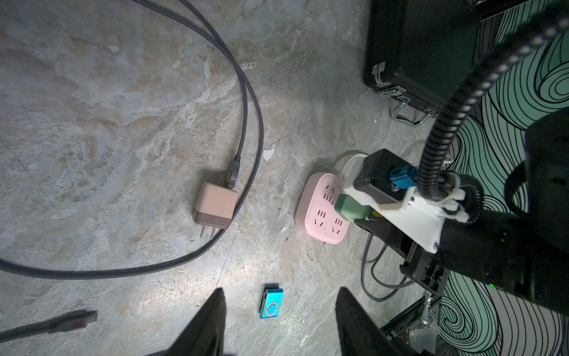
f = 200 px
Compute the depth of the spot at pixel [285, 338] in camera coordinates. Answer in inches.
Roughly 13.2 in.
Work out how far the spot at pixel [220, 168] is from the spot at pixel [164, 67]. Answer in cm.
They're about 11.8 cm apart.
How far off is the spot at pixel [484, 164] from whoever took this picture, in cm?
Roughly 54.0 cm from the viewpoint.
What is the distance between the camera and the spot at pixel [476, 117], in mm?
I'd say 548 mm.
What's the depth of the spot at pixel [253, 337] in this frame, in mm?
305 mm.
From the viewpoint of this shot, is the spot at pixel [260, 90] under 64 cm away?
Yes.
